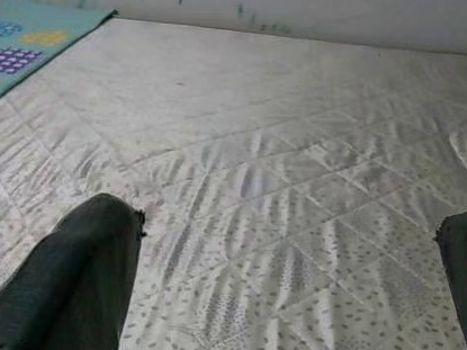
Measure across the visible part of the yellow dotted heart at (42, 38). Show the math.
Actual size ≈ 11.0 cm
Endpoints: (20, 38), (65, 38)
Size in the image = 65 - 20 = 45 px
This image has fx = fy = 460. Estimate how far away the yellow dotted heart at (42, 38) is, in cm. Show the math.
Distance = focal length · actual size / size in the image = 460 · 11.0 / 45 = 112.4 cm
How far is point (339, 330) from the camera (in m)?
0.533
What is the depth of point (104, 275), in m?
0.079
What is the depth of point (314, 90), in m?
1.069
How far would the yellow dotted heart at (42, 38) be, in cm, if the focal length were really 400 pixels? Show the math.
Distance = focal length · actual size / size in the image = 400 · 11.0 / 45 = 97.8 cm
